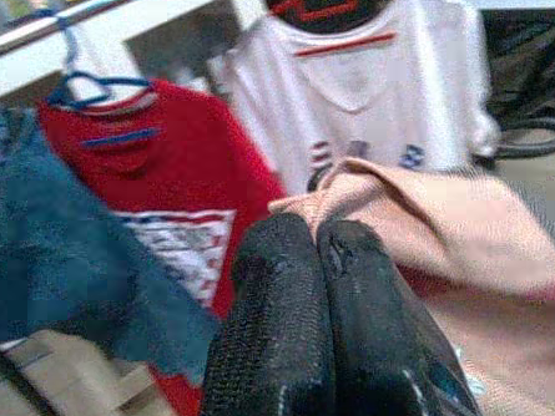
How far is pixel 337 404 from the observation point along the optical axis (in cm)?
6.2

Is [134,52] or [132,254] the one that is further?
[134,52]

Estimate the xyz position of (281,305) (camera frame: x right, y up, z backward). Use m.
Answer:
(0.000, -0.013, -0.065)

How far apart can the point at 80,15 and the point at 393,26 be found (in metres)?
0.39

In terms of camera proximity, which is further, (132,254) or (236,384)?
(132,254)

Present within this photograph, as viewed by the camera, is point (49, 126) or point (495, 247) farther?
point (49, 126)

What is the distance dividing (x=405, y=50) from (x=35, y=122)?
1.551 feet

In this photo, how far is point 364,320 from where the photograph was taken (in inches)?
2.57

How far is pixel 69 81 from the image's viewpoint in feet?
1.95

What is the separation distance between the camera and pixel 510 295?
105mm

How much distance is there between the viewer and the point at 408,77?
0.69 m

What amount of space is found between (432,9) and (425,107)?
130 millimetres

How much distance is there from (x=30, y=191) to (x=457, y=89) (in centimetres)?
55.0

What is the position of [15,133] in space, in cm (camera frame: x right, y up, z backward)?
(-29.4, 8.3, -55.9)

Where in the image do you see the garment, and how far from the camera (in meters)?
(417, 213), 0.112 meters

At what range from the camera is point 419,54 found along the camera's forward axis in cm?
67.0

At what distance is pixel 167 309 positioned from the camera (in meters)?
0.63

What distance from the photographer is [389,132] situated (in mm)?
753
